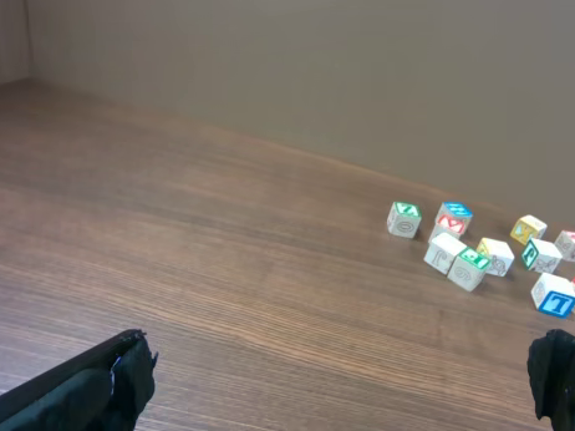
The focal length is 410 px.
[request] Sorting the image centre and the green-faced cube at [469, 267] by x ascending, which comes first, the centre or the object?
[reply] the centre
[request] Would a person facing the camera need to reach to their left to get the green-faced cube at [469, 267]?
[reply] yes
